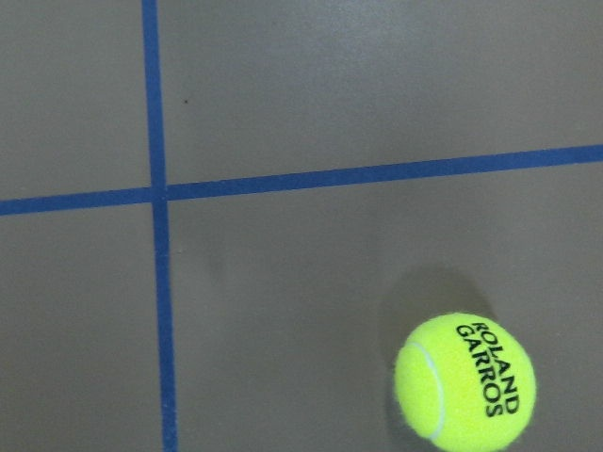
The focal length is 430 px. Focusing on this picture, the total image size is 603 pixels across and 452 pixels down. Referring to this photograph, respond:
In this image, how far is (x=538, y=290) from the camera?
26.0 cm

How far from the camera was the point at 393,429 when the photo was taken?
0.265 m

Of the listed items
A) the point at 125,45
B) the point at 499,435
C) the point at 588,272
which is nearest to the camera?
the point at 499,435

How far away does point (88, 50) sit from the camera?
0.922ft

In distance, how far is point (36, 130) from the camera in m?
0.283

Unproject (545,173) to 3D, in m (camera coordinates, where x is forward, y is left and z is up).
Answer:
(0.260, -0.146, 0.030)

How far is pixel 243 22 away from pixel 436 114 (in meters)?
0.134

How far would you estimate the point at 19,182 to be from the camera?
284 mm

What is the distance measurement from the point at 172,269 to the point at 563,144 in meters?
0.251

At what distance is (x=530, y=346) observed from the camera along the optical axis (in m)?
0.260

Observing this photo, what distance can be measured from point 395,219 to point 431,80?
8.8cm

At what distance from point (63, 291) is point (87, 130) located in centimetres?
10.5

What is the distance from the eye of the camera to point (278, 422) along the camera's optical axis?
270 millimetres

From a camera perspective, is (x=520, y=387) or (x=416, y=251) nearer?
(x=520, y=387)

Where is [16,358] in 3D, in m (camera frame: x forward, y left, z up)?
(0.283, 0.186, -0.088)

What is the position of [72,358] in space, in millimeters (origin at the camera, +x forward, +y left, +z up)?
(280, 148, -87)

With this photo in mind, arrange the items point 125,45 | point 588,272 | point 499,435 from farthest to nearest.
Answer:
point 125,45 > point 588,272 > point 499,435

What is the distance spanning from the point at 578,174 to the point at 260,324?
212 mm

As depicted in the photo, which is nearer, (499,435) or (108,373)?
(499,435)

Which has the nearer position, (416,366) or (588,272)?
(416,366)

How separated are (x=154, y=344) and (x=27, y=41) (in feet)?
0.704

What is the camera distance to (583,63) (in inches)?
10.18

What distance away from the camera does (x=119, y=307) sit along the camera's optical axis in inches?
10.95
